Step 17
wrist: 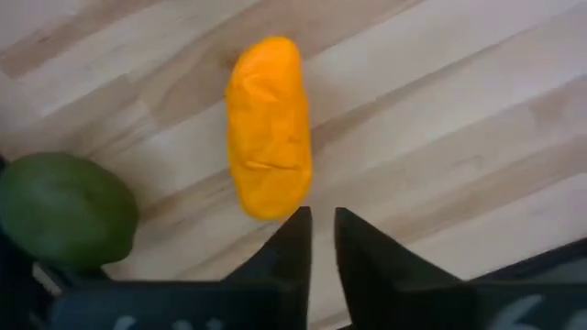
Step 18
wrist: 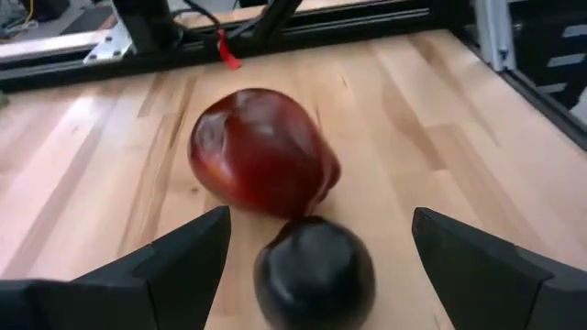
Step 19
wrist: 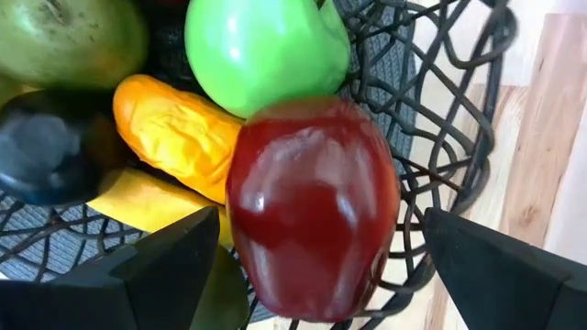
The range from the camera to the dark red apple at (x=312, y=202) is 10.1 centimetres.
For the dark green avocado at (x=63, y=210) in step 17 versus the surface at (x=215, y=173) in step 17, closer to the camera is the dark green avocado at (x=63, y=210) in step 17.
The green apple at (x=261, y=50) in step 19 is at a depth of 11.8 centimetres.
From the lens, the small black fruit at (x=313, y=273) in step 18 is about 12.6 centimetres away.
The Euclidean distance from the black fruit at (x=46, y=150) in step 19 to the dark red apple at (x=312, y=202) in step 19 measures 12.5 centimetres.
